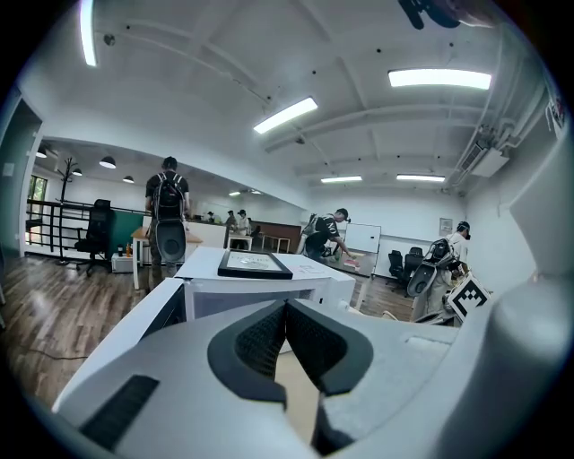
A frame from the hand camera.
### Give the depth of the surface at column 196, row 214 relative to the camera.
Looks like 3.75 meters.

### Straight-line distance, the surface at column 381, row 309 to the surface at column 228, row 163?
My estimate is 4.66 meters.

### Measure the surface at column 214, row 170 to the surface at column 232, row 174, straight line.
Close to 0.50 meters.

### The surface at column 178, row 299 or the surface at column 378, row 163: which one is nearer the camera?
Closer: the surface at column 178, row 299

